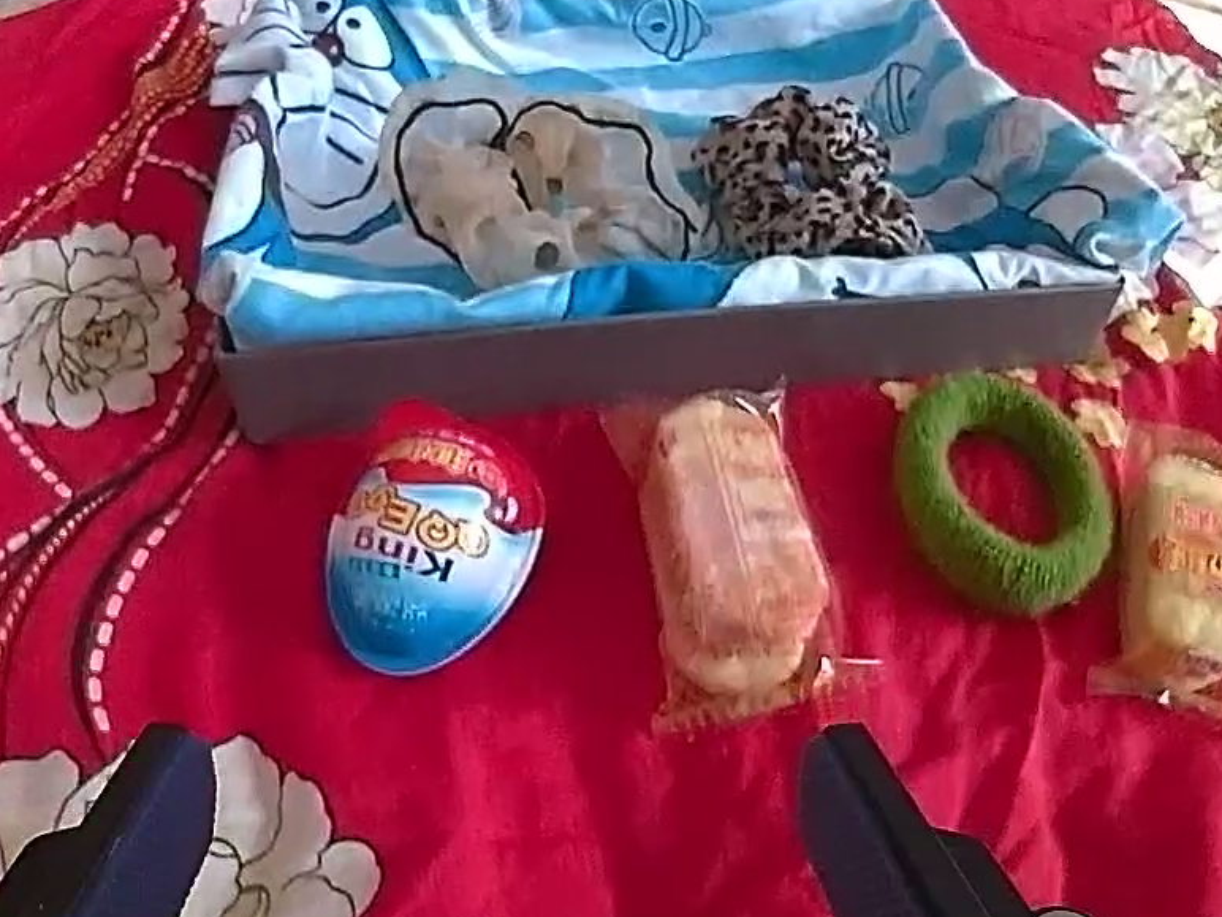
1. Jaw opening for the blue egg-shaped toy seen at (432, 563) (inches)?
approximately 2.0in
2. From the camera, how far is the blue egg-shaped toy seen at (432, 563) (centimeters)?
approximately 23.5cm
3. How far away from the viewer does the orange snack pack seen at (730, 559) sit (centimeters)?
approximately 23.8cm
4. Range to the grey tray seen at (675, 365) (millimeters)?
approximately 294mm
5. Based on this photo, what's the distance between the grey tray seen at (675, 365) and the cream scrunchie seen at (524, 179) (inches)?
approximately 3.6in
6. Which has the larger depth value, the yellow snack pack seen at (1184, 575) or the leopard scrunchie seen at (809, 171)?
the leopard scrunchie
